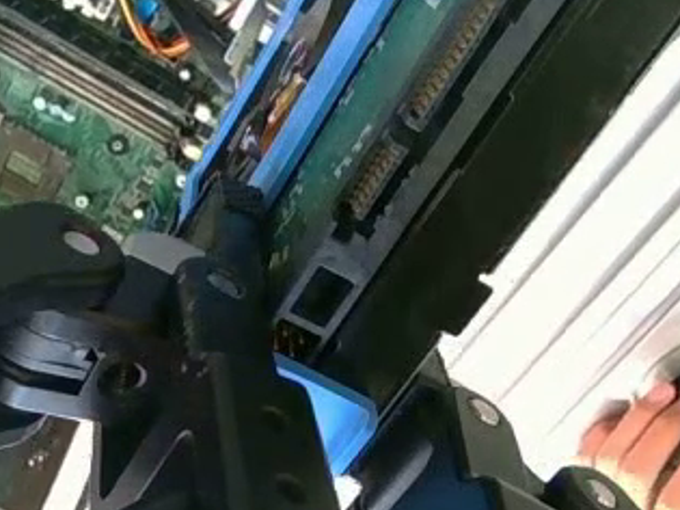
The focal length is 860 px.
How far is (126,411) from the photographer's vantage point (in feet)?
0.361

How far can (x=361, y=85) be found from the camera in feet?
0.457

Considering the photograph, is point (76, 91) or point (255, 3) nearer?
point (255, 3)

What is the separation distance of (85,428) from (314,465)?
45.2cm

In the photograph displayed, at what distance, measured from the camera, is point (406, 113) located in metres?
0.121

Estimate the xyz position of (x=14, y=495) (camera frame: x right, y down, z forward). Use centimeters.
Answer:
(-17.0, 12.6, 42.5)

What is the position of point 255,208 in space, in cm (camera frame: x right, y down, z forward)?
(-1.5, -0.8, 15.1)

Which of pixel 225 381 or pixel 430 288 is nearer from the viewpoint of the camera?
pixel 225 381

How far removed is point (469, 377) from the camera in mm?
530

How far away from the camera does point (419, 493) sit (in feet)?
0.401

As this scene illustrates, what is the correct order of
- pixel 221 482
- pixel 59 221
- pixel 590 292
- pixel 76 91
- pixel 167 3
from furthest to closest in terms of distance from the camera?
pixel 590 292, pixel 76 91, pixel 167 3, pixel 59 221, pixel 221 482

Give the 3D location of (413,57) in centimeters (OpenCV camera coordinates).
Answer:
(1.0, -2.7, 12.3)

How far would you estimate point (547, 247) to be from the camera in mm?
492

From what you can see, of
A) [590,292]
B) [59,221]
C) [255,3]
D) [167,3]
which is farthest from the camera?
[590,292]

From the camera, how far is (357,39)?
0.467 feet

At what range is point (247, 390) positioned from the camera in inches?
3.73

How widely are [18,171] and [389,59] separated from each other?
368 millimetres

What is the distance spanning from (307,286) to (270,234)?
0.061 feet

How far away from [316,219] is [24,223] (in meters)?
0.045

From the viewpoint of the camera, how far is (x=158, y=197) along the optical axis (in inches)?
18.02

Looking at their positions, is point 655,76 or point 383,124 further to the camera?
point 655,76

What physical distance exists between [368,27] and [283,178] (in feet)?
0.095

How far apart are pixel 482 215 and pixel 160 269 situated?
0.046 metres
